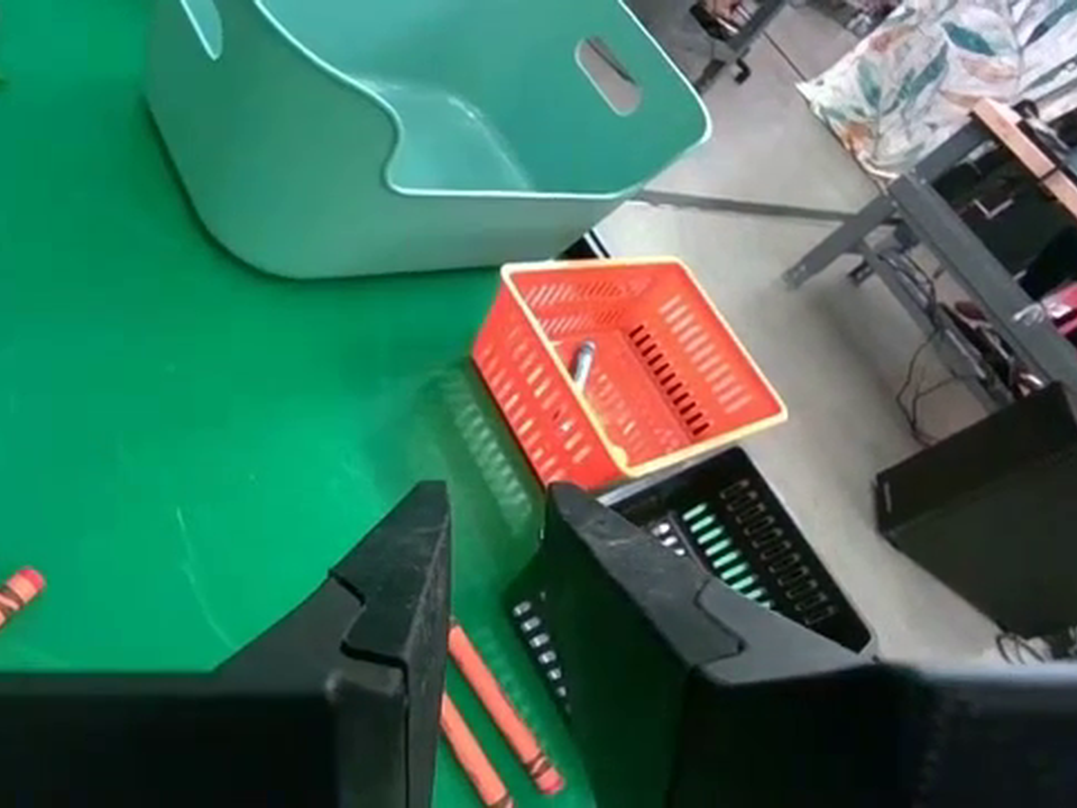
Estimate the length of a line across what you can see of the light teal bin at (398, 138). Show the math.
Physical span ≈ 27.7 cm
Edges: (164, 139), (703, 139)
Span in the image = 703 - 164 = 539 px
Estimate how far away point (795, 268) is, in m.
2.869
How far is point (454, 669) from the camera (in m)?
0.278
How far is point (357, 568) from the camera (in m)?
0.076
